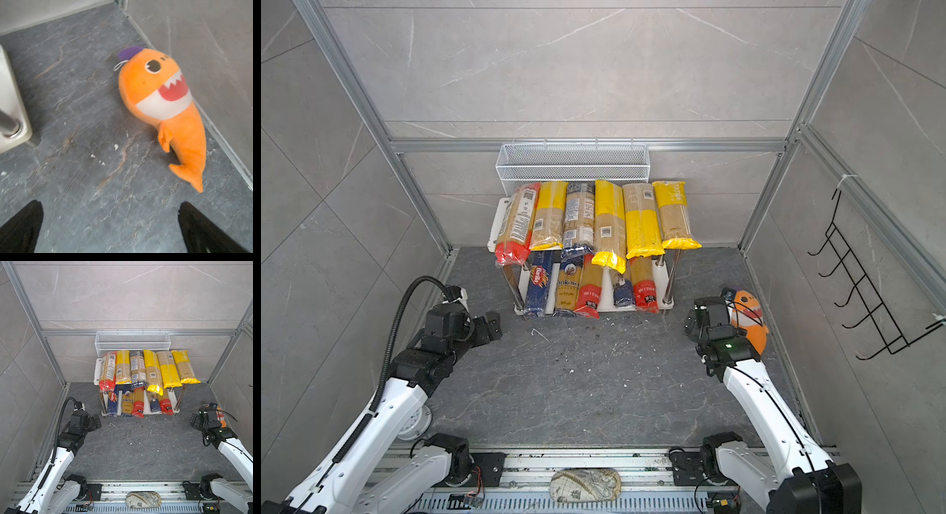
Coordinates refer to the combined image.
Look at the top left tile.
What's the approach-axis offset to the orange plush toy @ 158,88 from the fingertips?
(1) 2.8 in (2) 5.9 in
(2)
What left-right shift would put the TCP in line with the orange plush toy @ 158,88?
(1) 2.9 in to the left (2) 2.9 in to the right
(2)
